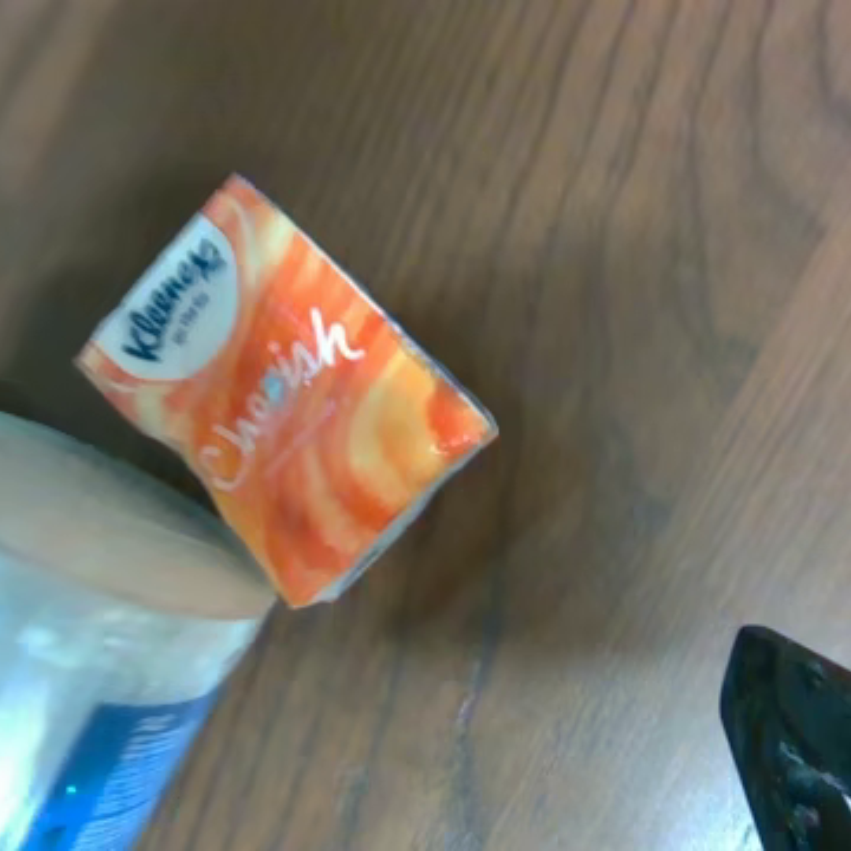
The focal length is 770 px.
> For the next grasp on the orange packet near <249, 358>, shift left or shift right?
left
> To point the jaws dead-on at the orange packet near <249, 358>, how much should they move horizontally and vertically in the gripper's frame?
left 0.015 m, then up 0.020 m
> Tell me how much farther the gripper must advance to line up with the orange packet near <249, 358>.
0.069 m
